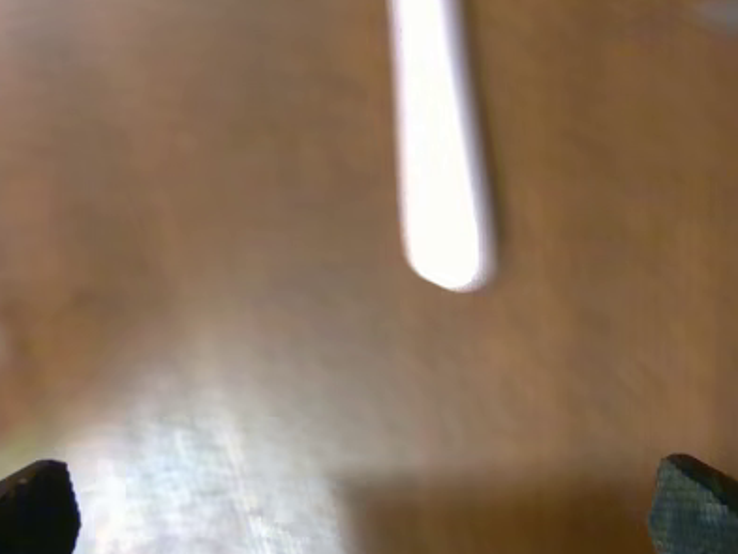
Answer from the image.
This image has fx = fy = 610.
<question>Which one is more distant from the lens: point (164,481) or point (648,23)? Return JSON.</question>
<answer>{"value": "point (164,481)"}</answer>
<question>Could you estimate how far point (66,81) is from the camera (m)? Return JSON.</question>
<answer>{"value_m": 0.193}</answer>
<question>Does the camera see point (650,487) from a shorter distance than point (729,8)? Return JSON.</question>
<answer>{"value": false}</answer>
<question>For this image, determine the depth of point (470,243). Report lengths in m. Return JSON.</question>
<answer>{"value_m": 0.187}</answer>
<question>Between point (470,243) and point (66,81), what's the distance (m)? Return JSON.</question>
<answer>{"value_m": 0.138}</answer>
